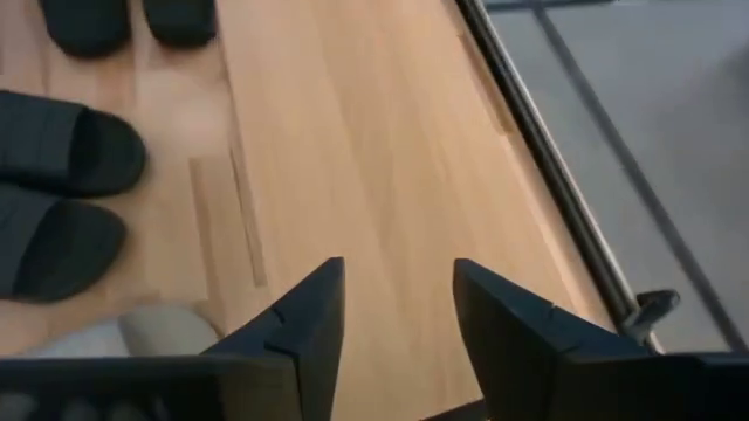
Question: Exercise: find the lateral displacement from the fingertips to the black slide @ column 71, row 147. Use a full sentence.
Answer: The horizontal offset in the image from the tool tip to the black slide @ column 71, row 147 is 11.6 inches left.

Question: How much distance separates the camera from the black slide @ column 71, row 147? Use a full sentence.
Answer: The camera's distance to the black slide @ column 71, row 147 comes out to 14.1 inches.

